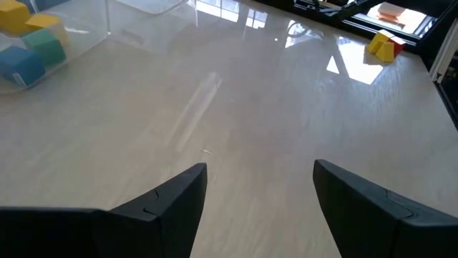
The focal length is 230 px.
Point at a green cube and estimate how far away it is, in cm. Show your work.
Position in the image: (41, 42)
Edges: (37, 54), (55, 37)
Size in the image = sqrt((55 - 37)^2 + (54 - 37)^2) = 25 px
Actual size ≈ 3.1 cm
Depth = focal length * actual size / size in the image = 230 * 3.1 / 25 = 28.5 cm
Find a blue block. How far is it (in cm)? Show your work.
Position in the image: (21, 63)
Edges: (15, 82), (27, 50)
Size in the image = sqrt((27 - 15)^2 + (82 - 50)^2) = 34 px
Actual size ≈ 3.9 cm
Depth = focal length * actual size / size in the image = 230 * 3.9 / 34 = 26.4 cm
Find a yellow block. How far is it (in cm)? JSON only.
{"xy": [41, 21], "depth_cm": 29.9}
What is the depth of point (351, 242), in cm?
7.6
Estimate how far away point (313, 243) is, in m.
0.22
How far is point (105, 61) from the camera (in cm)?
32.8
